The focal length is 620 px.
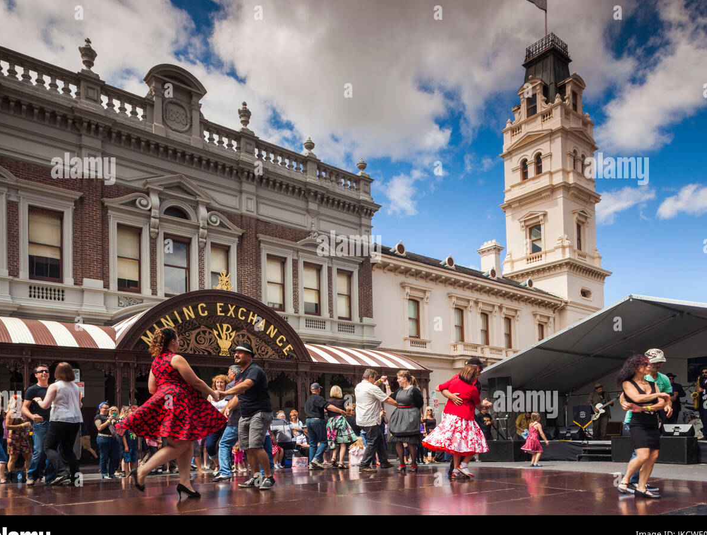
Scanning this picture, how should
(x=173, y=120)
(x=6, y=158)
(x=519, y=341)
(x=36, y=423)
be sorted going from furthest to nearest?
(x=519, y=341), (x=173, y=120), (x=6, y=158), (x=36, y=423)

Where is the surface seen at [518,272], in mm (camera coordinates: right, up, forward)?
(10939, -342, 41548)

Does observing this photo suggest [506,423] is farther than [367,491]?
Yes

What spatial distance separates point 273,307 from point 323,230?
3.94 metres

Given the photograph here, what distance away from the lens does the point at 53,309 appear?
16789 mm

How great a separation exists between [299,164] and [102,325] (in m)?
10.3

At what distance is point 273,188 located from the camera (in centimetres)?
2305

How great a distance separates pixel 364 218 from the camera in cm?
2626

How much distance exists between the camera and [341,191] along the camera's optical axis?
2541 cm

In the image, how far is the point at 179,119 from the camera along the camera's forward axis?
20782 mm

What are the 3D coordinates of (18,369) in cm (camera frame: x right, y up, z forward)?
(-759, -231, 1404)

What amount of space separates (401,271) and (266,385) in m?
20.2

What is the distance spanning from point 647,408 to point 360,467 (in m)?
5.78

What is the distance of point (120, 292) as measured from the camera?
18349 millimetres

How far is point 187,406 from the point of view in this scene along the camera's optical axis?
6.47m

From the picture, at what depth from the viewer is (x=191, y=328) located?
17371mm

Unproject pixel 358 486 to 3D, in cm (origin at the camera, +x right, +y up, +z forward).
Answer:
(6, -286, 811)

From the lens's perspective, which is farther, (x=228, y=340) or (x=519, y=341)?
(x=519, y=341)

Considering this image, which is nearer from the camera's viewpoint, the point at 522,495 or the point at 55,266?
the point at 522,495

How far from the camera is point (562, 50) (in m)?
47.7

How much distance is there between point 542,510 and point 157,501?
154 inches

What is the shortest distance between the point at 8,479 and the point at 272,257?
42.5ft

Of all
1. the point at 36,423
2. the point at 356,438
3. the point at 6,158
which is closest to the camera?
the point at 36,423
